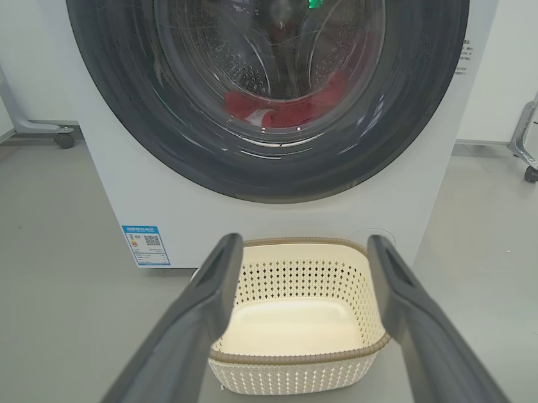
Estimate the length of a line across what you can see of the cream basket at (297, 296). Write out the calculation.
True size: about 24.1 cm
Edge pixels: (295, 239), (301, 393)
Size in pixels = sqrt((301 - 295)^2 + (393 - 239)^2) = 154 px
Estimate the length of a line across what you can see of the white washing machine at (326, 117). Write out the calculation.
True size: about 56.9 cm
Edge pixels: (77, 117), (461, 117)
Size in pixels = 461 - 77 = 384 px
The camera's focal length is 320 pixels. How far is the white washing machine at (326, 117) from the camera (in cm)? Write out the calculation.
Distance from the camera = focal length * true size / size in pixels = 320 * 56.9 / 384 = 47.4 cm
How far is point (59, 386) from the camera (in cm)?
47.1
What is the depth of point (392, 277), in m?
0.082
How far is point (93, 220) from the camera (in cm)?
79.5
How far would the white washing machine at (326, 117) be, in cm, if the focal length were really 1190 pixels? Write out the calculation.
Distance from the camera = focal length * true size / size in pixels = 1190 * 56.9 / 384 = 176.3 cm
